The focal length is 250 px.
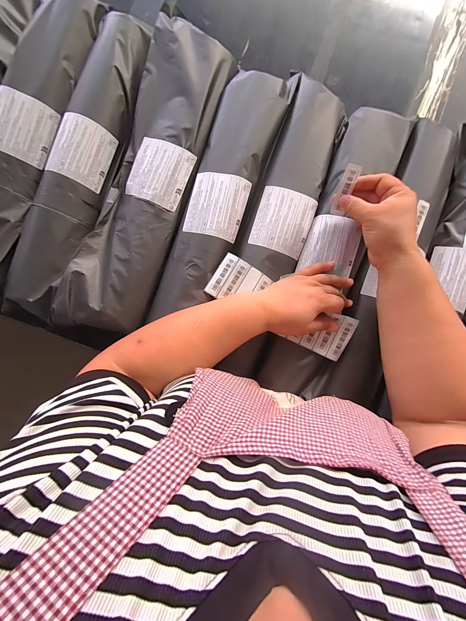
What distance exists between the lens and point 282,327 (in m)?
0.353

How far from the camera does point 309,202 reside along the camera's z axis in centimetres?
40.7

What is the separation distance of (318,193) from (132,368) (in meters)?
0.382

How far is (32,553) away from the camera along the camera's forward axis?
0.447ft

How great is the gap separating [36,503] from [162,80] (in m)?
0.556

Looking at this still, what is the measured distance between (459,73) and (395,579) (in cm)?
80.5

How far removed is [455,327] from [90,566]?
1.290ft

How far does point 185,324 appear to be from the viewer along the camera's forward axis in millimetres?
328

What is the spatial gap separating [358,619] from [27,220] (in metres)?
0.590

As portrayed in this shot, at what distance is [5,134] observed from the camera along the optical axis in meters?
0.403

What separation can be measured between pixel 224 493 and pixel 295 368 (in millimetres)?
247

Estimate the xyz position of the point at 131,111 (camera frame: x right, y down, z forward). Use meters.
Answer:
(-0.173, -0.339, 0.433)

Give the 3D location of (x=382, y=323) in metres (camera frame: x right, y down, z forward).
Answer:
(0.207, 0.018, 0.352)

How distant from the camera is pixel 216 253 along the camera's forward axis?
397 millimetres

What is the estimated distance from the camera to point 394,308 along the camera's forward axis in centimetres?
32.9

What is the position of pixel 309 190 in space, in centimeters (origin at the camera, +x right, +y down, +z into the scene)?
(12.3, -19.1, 40.6)

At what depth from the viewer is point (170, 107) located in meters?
0.411

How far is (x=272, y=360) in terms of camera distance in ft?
1.348

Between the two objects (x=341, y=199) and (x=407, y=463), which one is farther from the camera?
(x=341, y=199)

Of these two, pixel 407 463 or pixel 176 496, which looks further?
pixel 407 463

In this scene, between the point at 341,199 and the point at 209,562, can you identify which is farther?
the point at 341,199

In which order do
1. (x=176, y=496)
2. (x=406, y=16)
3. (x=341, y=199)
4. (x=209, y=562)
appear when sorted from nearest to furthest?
(x=209, y=562) → (x=176, y=496) → (x=341, y=199) → (x=406, y=16)

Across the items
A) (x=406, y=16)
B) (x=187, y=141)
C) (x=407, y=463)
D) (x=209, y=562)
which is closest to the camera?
(x=209, y=562)
